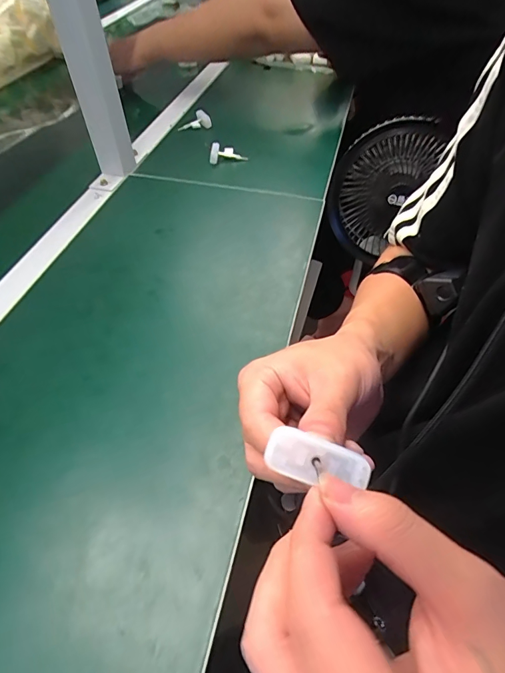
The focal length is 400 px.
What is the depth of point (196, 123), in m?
0.684
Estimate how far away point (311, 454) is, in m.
0.161
